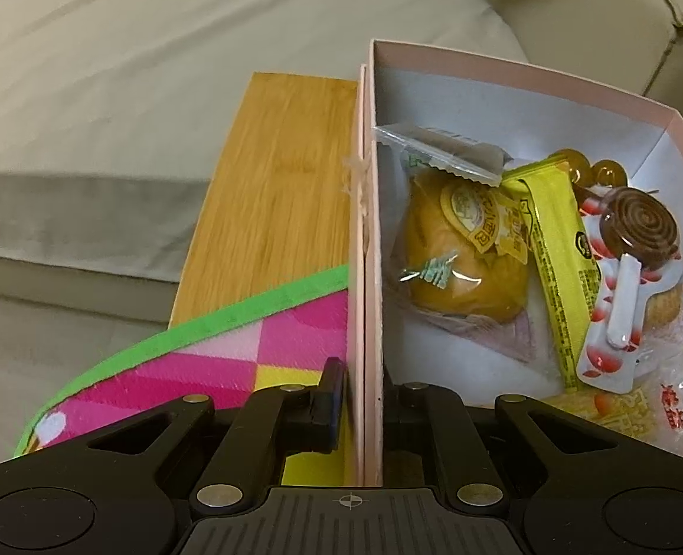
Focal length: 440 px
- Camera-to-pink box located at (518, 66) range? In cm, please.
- 19.5 centimeters, roughly.
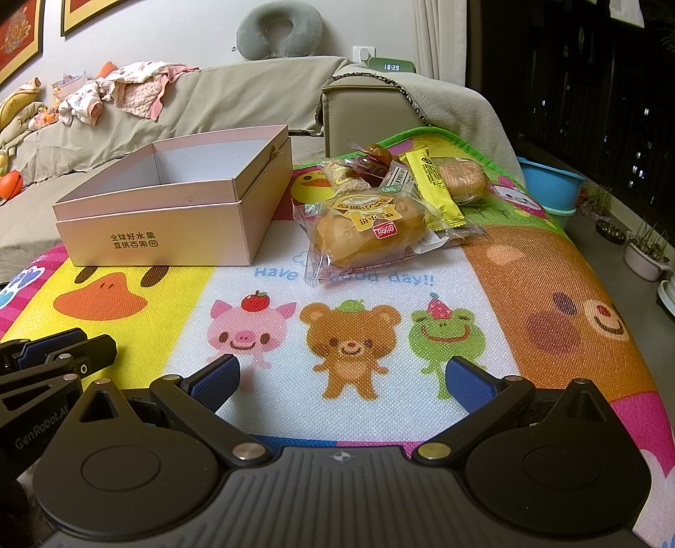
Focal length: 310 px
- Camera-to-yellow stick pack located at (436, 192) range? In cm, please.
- 25.3 centimeters, roughly.
